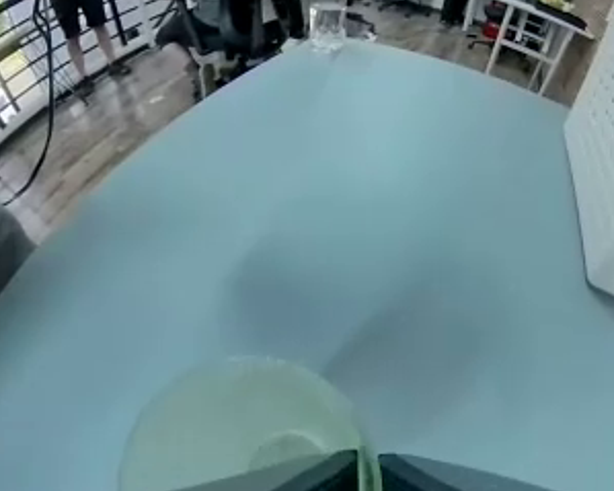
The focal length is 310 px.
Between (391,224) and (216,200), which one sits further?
(216,200)

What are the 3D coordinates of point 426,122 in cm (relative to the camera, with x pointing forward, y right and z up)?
(36.2, 14.1, 15.7)

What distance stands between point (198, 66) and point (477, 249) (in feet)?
6.698

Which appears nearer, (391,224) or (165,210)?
(391,224)

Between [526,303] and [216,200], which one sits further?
[216,200]

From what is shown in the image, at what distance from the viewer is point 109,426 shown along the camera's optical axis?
0.170 metres

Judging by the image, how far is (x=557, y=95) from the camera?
57.97 inches

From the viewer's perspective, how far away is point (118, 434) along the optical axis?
0.167 meters

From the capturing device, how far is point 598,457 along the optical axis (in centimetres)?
11.9

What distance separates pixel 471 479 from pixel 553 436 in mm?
140

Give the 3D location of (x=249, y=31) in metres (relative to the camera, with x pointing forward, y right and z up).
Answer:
(1.535, -0.326, 1.109)

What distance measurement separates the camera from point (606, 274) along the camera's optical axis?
7.32 inches

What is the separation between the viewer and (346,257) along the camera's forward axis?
0.777 ft

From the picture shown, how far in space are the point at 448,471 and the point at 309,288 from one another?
0.158 meters

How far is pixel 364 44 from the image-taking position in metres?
0.544

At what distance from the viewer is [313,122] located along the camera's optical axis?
0.364 metres

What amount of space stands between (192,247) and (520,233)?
0.285 meters

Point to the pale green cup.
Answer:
[222,418]
